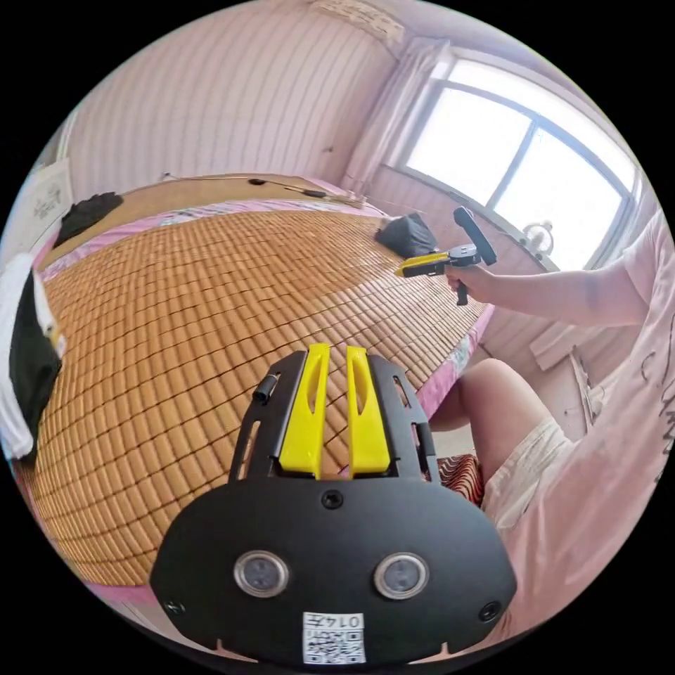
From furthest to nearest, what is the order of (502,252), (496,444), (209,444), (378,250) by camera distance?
1. (502,252)
2. (378,250)
3. (496,444)
4. (209,444)

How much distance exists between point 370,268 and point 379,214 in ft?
2.71

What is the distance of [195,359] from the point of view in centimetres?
22.8

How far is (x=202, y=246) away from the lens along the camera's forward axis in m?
0.39

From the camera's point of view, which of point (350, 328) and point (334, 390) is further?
point (350, 328)

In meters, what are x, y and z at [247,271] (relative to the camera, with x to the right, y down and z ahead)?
(-0.195, -0.153, 0.376)

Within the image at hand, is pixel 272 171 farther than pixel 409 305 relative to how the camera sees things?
Yes

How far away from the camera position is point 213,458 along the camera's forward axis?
17.0 cm

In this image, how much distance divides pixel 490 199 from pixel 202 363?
6.618 ft

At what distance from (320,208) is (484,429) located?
1.03m

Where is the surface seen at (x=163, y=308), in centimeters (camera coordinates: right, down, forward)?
(-30.1, -6.1, 25.3)

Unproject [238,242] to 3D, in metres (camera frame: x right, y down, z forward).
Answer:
(-0.265, -0.262, 0.433)

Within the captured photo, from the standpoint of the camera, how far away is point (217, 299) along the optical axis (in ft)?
1.01

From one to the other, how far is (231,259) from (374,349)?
1.218 ft

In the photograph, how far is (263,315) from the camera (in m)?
0.32

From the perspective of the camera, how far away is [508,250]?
1.04 meters

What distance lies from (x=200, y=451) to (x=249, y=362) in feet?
0.43

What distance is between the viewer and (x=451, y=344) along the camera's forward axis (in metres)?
0.44

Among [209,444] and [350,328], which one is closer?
[209,444]

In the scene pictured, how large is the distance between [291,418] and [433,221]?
1.84 meters

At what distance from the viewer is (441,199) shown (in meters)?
1.23

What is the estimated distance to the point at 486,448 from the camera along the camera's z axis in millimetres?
274

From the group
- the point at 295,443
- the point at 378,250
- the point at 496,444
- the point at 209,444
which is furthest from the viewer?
the point at 378,250
